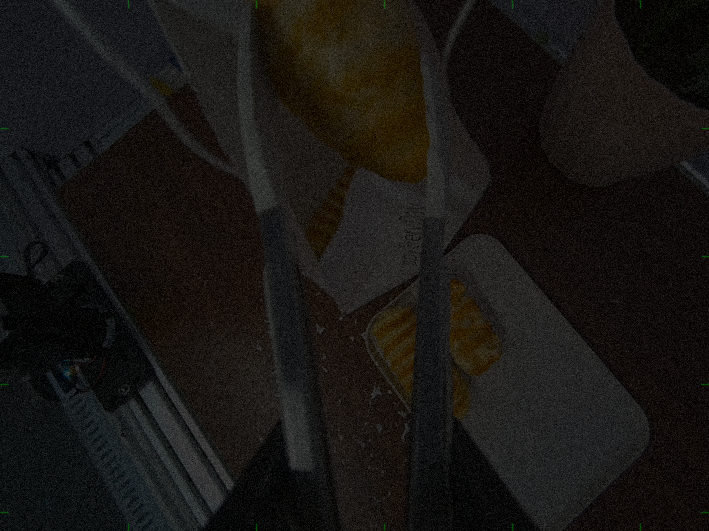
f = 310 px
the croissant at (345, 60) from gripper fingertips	4.6 in
